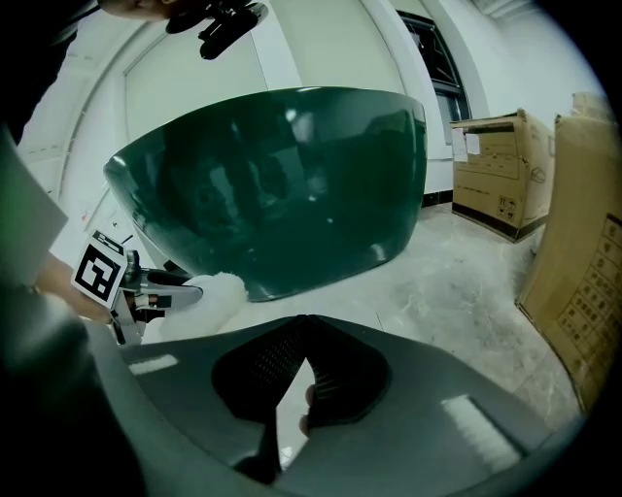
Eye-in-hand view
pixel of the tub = 283,185
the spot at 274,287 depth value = 16.7 in.
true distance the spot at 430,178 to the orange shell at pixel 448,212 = Not in view.
